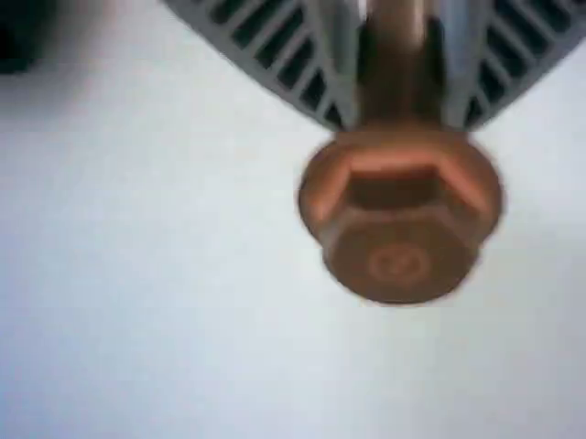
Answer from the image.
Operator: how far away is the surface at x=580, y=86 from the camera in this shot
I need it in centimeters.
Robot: 11.2cm.
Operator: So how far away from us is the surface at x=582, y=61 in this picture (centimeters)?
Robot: 10.9cm.
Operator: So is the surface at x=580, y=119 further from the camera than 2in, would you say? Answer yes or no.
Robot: Yes.
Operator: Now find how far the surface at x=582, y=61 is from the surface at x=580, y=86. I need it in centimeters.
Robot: 0.7cm.
